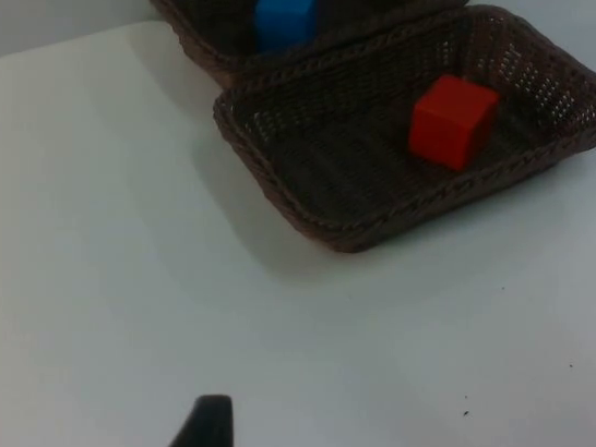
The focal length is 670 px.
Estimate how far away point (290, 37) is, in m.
0.637
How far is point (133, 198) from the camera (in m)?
0.569
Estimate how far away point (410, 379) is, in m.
0.446
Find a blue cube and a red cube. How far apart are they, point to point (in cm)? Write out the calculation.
Blue cube: at (286, 9), depth ~ 62.2 cm
Red cube: at (454, 119), depth ~ 52.0 cm
Difference in the image plane ~ 17.5 cm
Depth difference = 62.2 - 52.0 = 10.2 cm
Distance = sqrt(difference in the image plane**2 + depth difference**2) = sqrt(17.5**2 + 10.2**2) = 20.3 cm
